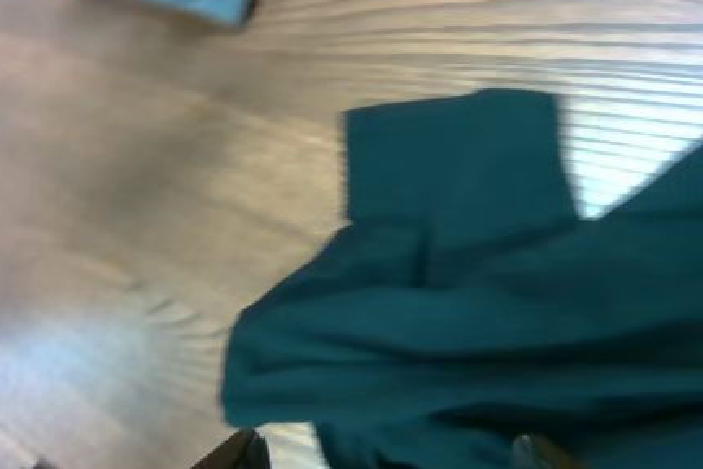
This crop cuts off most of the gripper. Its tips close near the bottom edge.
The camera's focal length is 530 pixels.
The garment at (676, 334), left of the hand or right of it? right
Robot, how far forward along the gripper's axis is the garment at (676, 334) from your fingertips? 0.170 m
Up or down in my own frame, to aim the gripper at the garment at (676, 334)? down
